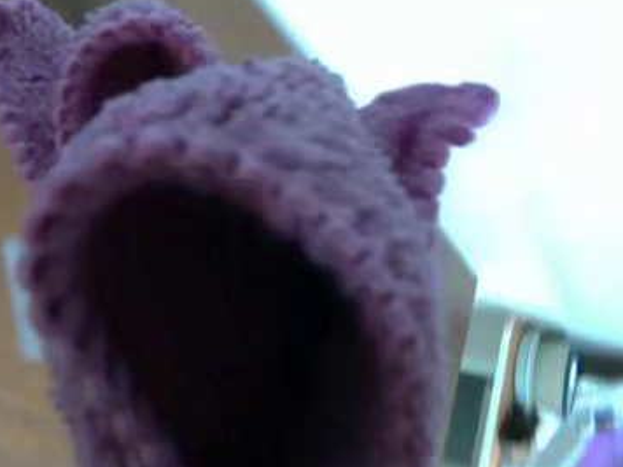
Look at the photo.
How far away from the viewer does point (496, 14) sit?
The distance from the camera to point (496, 14) is 46 cm.
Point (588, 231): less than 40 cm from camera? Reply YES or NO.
NO.
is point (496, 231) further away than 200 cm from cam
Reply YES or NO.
NO.
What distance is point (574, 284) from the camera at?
In this image, the depth of point (574, 284) is roughly 106 cm.
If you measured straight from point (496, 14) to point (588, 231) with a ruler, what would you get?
The distance of point (496, 14) from point (588, 231) is about 48 cm.
